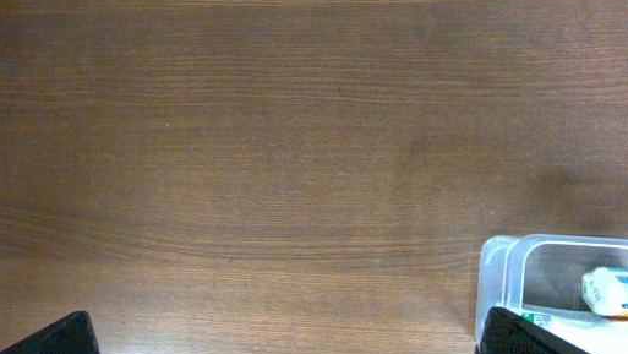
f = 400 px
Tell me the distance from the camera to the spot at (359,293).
around 405 mm

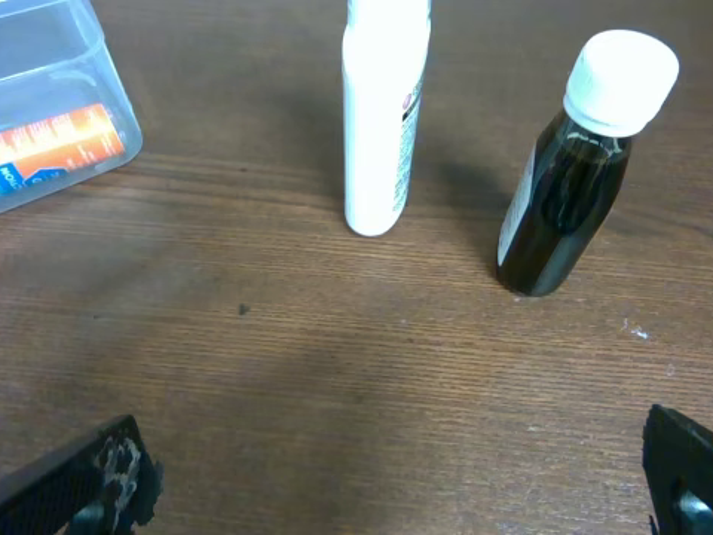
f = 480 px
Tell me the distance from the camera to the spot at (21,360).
around 212 mm

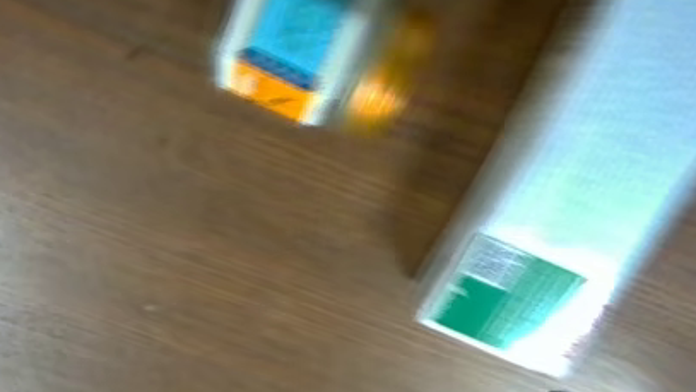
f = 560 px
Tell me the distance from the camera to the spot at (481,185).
around 192 mm

